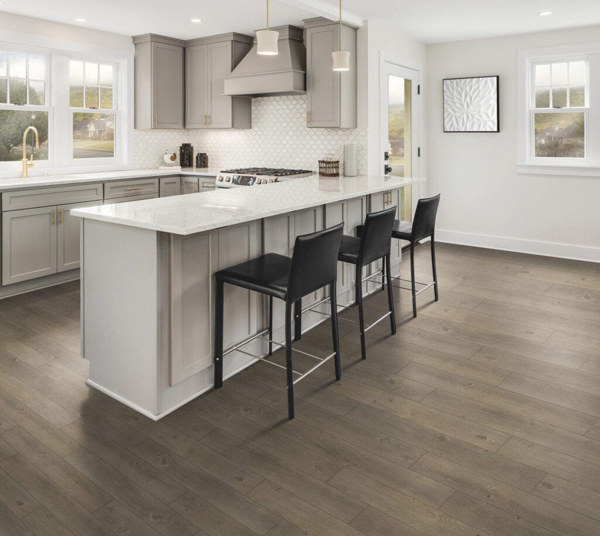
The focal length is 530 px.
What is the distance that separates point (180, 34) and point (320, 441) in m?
4.97

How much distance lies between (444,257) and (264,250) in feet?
10.5

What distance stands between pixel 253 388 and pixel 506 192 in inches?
174

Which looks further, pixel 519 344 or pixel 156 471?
pixel 519 344

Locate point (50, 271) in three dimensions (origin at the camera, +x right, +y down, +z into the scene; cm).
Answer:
(-222, 3, 469)

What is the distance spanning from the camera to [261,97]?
19.9ft

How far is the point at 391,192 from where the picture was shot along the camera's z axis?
4.68m

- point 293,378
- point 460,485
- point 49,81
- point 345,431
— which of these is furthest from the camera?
point 49,81

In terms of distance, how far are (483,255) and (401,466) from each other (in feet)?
13.7

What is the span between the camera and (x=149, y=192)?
5613 mm

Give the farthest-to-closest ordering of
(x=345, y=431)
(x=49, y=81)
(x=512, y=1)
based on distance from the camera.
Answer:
(x=49, y=81)
(x=512, y=1)
(x=345, y=431)

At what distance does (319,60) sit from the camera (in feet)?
16.7

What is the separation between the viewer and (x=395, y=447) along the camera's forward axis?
2.30 m

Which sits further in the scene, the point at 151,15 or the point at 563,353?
the point at 151,15

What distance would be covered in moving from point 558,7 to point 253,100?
3219 millimetres

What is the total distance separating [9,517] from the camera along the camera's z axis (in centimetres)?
186

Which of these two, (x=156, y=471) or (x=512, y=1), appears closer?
(x=156, y=471)

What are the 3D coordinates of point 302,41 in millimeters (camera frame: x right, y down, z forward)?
(21, -2289, 5324)

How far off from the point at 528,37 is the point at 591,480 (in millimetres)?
5030

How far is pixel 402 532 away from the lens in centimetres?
180

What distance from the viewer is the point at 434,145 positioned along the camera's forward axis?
6.45 meters

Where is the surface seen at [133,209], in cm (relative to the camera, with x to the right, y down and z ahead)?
(-87, -30, 275)

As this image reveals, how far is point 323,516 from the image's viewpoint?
6.18 ft
